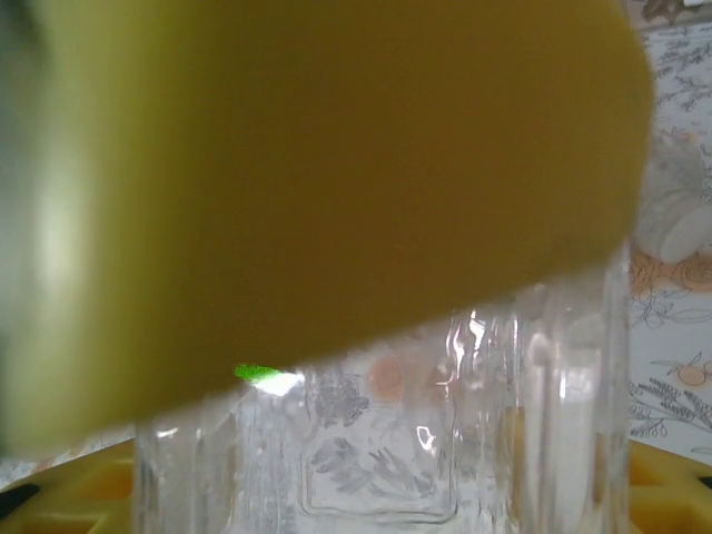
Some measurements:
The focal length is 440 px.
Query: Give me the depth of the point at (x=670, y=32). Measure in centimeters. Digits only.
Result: 37.8
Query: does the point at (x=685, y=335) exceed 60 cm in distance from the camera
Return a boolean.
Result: False
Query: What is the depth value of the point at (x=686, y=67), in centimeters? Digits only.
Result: 34.5
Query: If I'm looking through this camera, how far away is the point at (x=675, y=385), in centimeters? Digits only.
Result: 23.0
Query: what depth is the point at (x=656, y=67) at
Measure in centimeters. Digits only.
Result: 36.1
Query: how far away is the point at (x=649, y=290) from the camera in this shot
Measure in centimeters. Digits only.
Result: 26.5
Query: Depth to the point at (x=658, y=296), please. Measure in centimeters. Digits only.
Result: 26.0
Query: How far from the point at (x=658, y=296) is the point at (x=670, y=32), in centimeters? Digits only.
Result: 27.0
